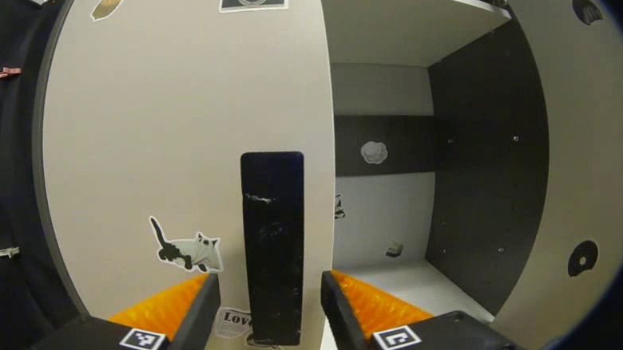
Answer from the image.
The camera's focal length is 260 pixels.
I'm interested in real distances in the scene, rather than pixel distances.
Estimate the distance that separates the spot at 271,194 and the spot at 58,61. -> around 241 mm
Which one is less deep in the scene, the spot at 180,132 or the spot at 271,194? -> the spot at 271,194
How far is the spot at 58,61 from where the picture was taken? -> around 121 mm
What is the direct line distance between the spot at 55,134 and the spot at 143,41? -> around 122 mm
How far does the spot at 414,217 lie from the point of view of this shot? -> around 463 mm
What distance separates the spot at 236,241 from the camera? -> around 158 mm
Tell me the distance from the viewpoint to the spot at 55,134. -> around 131 mm
